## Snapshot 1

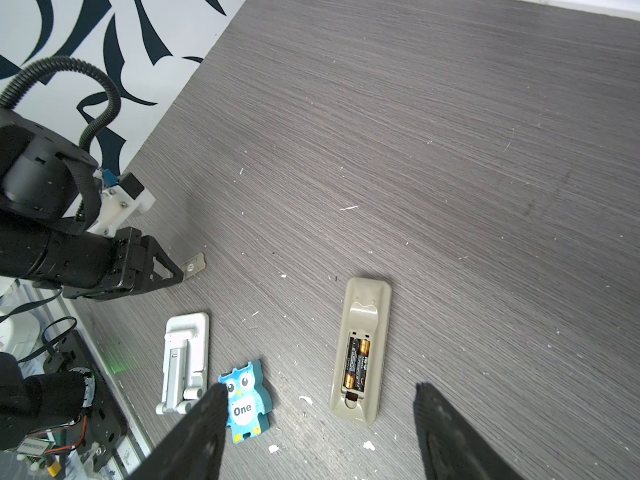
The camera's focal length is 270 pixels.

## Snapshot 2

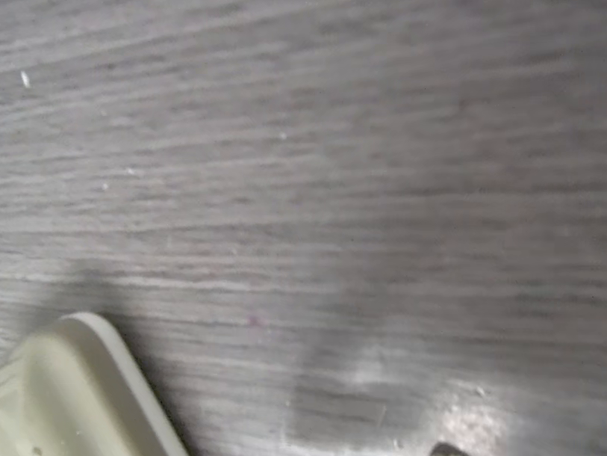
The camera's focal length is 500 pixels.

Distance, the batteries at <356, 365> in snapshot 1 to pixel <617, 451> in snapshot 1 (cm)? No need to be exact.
21
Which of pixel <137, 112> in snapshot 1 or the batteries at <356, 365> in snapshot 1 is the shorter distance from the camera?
batteries at <356, 365> in snapshot 1
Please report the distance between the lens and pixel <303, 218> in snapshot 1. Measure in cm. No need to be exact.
36
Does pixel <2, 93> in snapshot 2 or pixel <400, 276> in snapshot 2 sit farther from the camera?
pixel <2, 93> in snapshot 2
